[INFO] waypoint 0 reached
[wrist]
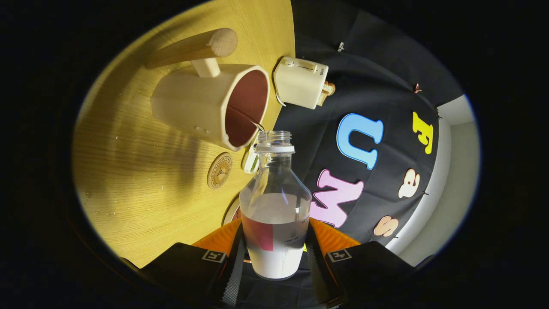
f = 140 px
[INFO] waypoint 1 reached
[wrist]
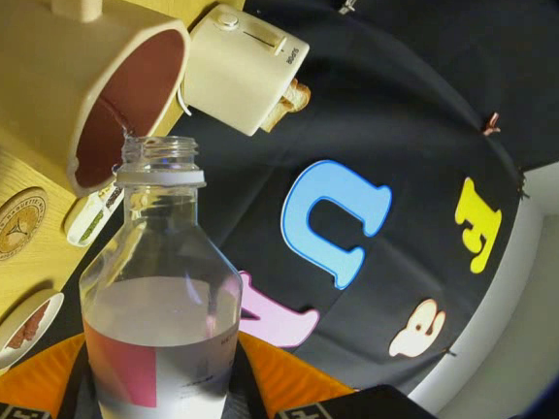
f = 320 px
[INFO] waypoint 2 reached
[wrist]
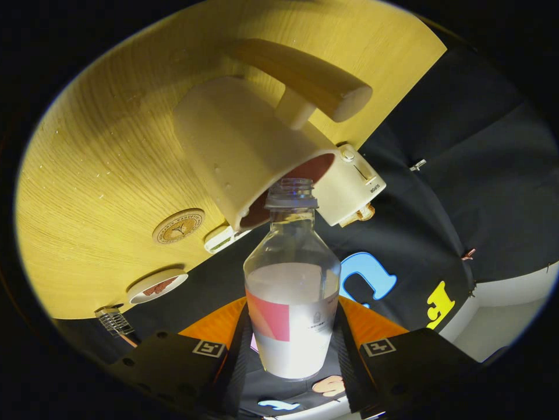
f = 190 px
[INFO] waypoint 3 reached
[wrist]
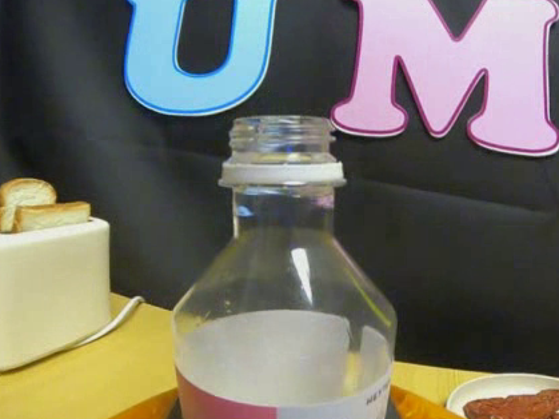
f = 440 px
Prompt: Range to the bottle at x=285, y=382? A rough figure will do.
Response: 91 millimetres

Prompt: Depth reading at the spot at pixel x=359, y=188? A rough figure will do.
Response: 606 millimetres

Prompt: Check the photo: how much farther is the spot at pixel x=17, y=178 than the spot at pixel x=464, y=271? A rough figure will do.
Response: 261 millimetres

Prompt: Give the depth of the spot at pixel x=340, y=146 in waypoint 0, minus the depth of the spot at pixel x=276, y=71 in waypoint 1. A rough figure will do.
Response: 301 millimetres

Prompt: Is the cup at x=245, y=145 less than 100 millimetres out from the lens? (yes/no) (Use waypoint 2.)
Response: yes

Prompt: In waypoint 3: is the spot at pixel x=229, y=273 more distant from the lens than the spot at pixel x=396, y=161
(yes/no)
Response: no

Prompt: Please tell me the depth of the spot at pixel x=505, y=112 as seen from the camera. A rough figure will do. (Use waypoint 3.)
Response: 536 millimetres

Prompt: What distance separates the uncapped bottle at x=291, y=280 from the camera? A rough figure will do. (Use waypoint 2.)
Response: 92 millimetres

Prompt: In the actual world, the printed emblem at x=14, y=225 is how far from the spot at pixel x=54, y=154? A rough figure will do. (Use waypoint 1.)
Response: 215 millimetres

